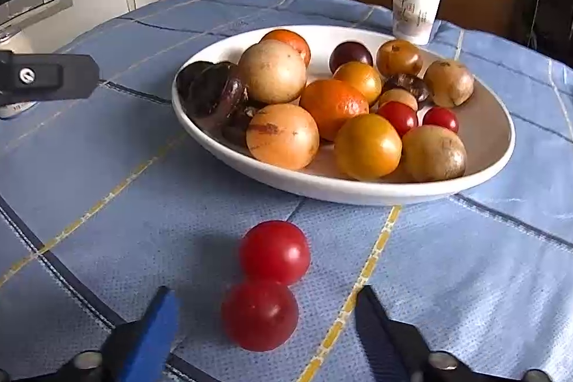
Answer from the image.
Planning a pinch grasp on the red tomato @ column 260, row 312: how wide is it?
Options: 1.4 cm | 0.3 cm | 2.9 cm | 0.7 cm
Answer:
2.9 cm
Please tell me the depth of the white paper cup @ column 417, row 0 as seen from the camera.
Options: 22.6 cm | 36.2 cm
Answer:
36.2 cm
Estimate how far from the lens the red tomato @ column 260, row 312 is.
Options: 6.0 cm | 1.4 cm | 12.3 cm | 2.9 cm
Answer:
12.3 cm
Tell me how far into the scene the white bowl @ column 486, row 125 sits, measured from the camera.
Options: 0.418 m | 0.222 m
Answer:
0.222 m
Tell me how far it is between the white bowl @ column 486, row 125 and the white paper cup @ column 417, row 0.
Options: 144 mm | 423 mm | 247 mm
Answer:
247 mm
